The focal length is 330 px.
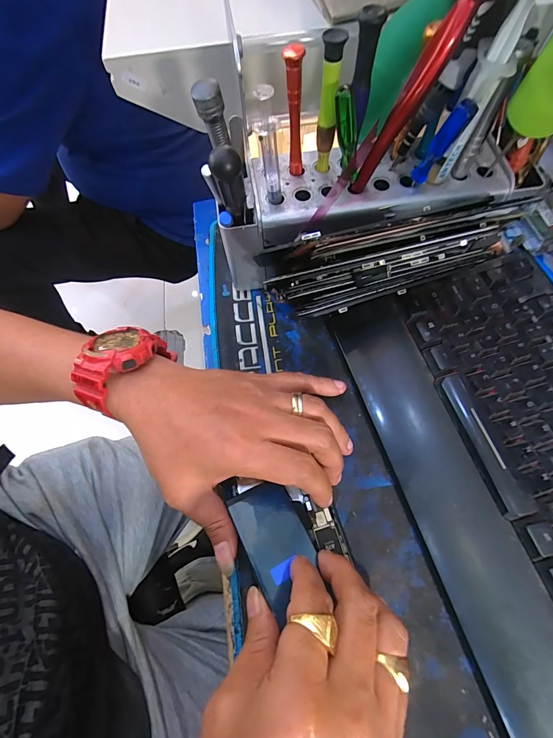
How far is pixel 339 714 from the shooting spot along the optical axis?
139 millimetres

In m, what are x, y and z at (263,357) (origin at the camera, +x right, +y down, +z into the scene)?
(-0.012, -0.010, 0.303)

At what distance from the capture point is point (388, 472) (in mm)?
262

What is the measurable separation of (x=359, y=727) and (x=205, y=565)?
0.75 m

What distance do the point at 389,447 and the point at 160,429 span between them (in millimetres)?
175

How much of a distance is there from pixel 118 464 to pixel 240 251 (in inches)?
14.29

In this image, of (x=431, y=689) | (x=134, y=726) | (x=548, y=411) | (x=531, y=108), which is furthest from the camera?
(x=134, y=726)

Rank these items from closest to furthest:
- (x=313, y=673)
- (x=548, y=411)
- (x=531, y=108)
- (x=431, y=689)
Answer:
(x=313, y=673), (x=531, y=108), (x=431, y=689), (x=548, y=411)

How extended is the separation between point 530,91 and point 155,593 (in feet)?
2.26

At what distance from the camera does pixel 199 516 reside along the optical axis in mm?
228

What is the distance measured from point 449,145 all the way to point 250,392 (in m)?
0.21

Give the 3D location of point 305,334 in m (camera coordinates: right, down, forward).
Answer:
(0.027, -0.032, 0.309)

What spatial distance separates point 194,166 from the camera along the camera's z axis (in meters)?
0.68

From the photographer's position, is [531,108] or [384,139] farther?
[384,139]

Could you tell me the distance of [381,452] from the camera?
10.60 inches

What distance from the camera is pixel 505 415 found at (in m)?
0.24

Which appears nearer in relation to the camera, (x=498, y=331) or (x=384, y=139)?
(x=384, y=139)

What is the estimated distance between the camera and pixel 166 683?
16.04 inches

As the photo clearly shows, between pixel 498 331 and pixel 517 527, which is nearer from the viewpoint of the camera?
pixel 517 527

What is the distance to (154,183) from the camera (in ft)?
2.23

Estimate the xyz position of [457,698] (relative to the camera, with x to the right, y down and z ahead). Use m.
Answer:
(0.114, 0.208, 0.210)

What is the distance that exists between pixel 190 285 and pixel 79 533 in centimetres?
102.1

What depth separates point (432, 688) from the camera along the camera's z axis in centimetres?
21.2
